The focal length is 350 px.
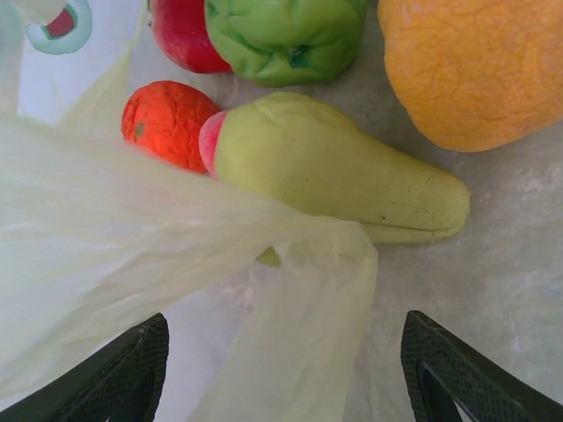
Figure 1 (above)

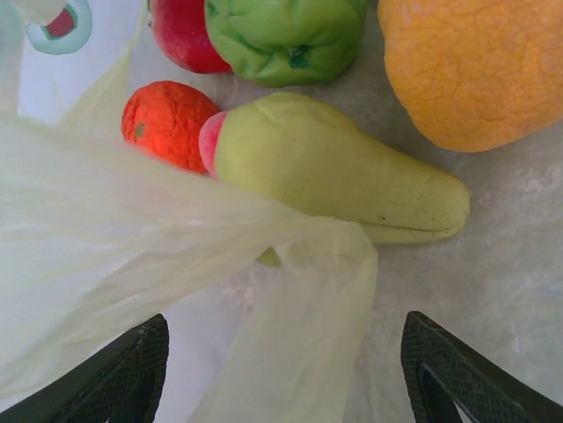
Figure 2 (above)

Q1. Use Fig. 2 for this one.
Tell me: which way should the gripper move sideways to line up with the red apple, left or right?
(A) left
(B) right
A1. (A)

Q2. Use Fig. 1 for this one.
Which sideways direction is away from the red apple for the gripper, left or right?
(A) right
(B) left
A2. (A)

